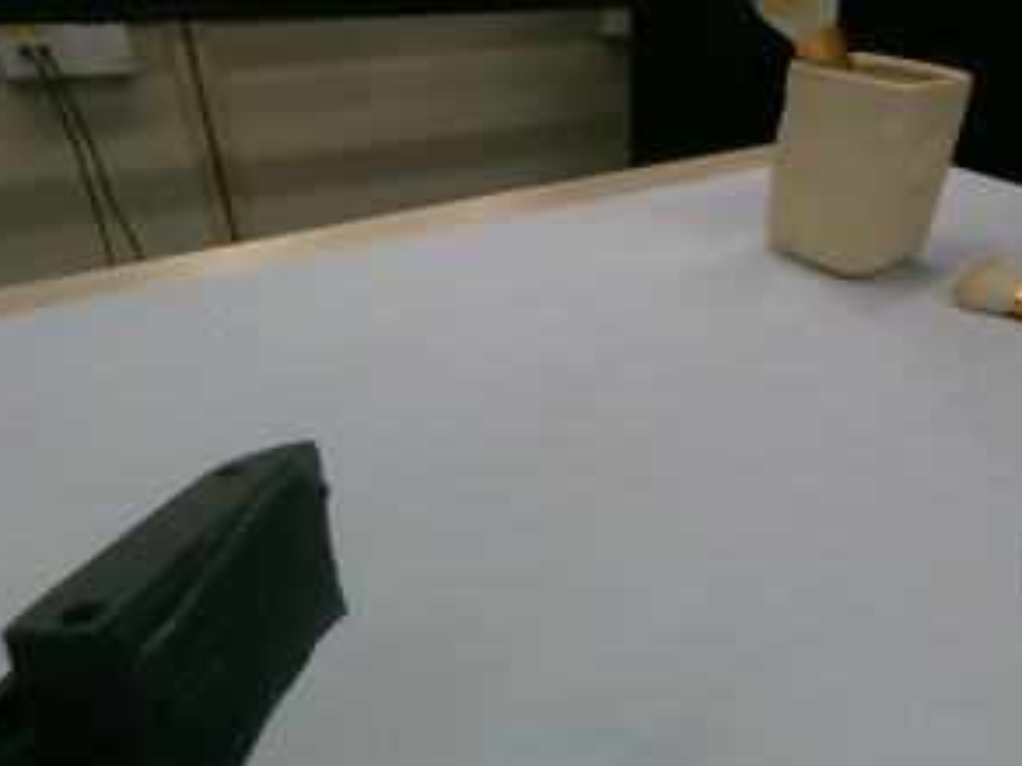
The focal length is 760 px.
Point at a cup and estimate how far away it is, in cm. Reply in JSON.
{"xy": [869, 120], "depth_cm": 39.1}
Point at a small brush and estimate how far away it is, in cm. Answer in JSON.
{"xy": [992, 288], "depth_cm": 40.9}
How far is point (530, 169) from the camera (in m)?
1.803
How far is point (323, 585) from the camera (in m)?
0.091
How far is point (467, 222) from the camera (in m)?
0.515
